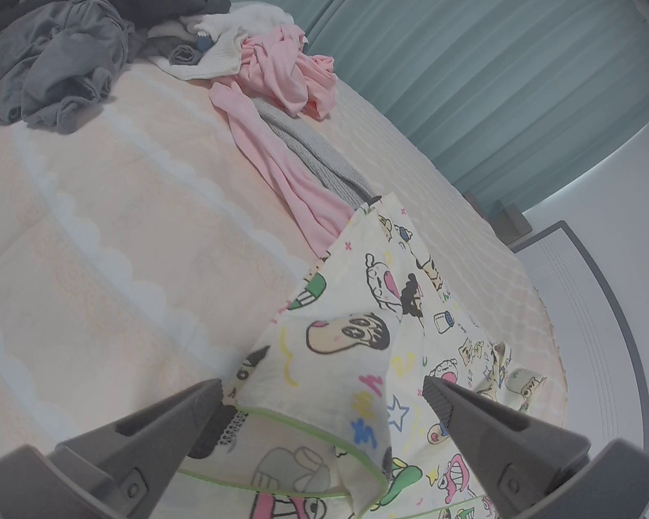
depth of the spot at pixel (x=349, y=122)
I need it in cm.

45 cm

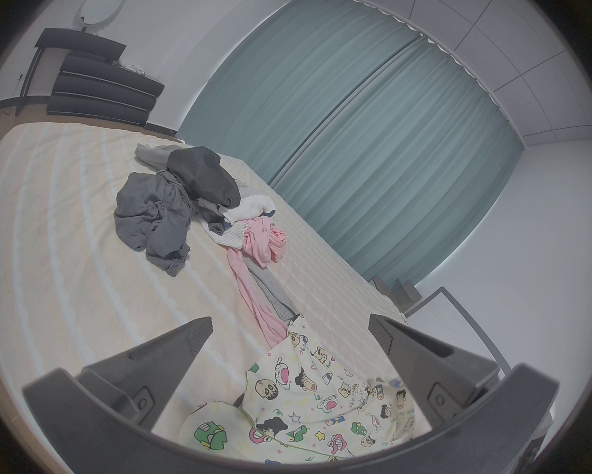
depth of the spot at pixel (x=336, y=307)
I need it in cm.

63 cm

